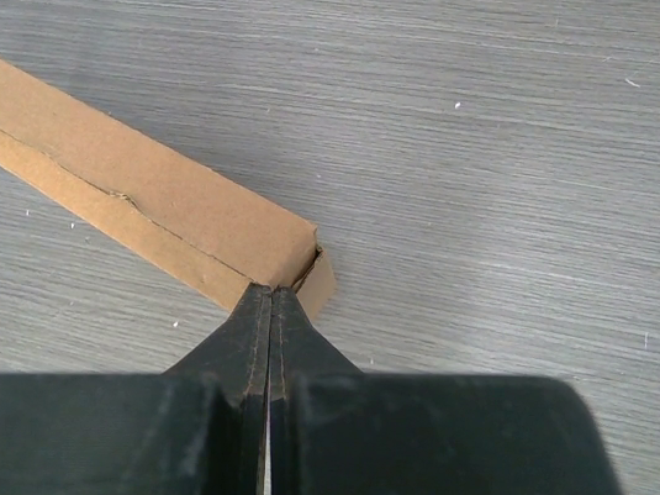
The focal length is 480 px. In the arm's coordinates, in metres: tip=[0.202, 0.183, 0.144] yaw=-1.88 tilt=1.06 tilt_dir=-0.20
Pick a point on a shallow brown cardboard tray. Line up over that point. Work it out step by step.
Shallow brown cardboard tray: at (207, 230)
Going straight down, the gripper lands at: (318, 310)
Error right in the image ≈ -0.017 m
Error up in the image ≈ 0.020 m
Image right, in the arm's axes = (cos(yaw), sin(yaw)) = (cos(-1.88), sin(-1.88)) = (-0.304, -0.953)
Image up, in the arm's axes = (-sin(yaw), cos(yaw)) = (0.953, -0.304)
Move = error right × image right + error up × image up = -0.017 × (-0.304, -0.953) + 0.020 × (0.953, -0.304) = (0.024, 0.010) m
Goal = tip + move = (0.202, 0.183) + (0.024, 0.010) = (0.226, 0.193) m
Distance to move = √(0.024² + 0.010²) = 0.026 m
Lined up before the move (within 0.02 m)? 0.026 ≥ 0.02, so no
